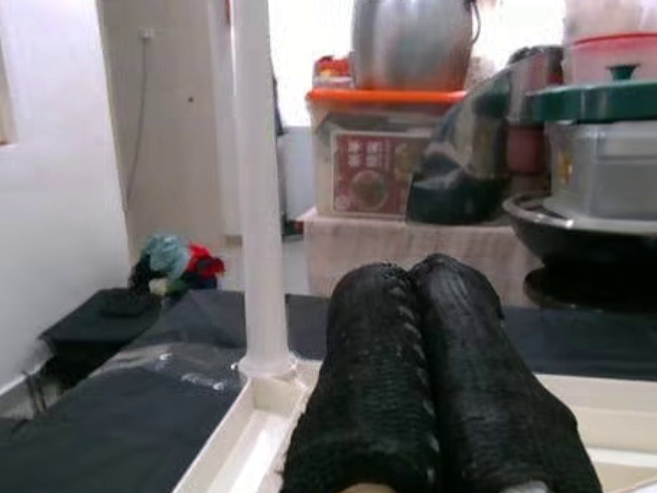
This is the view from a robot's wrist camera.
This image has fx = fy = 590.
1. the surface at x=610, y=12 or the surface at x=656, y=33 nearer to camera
The surface at x=656, y=33.
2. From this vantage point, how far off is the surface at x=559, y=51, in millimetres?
~1203 mm.
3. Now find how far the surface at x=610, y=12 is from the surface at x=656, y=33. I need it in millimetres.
~202 mm.
